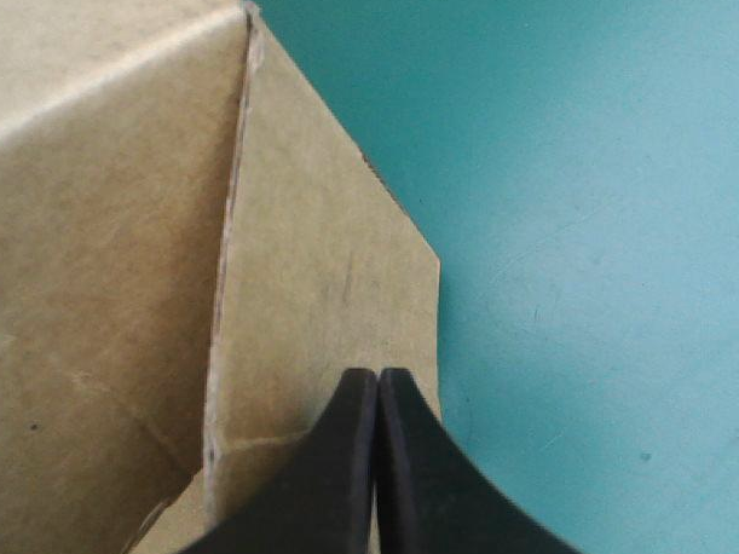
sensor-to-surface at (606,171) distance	289 mm
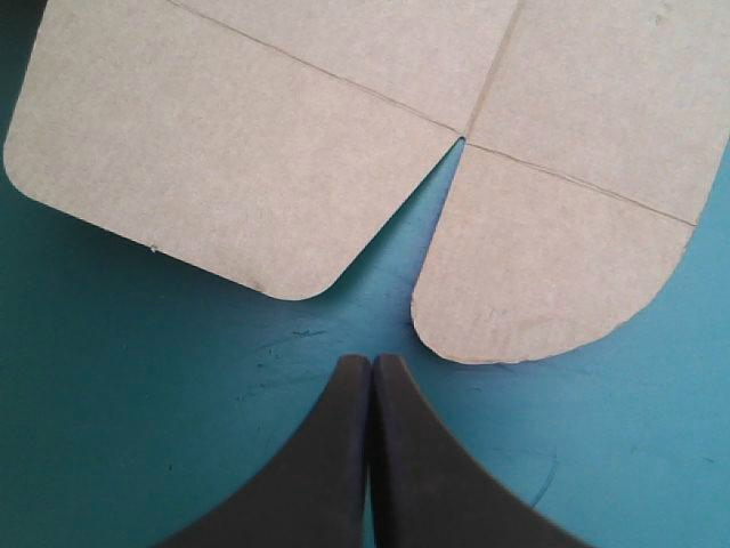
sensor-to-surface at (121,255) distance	244 mm
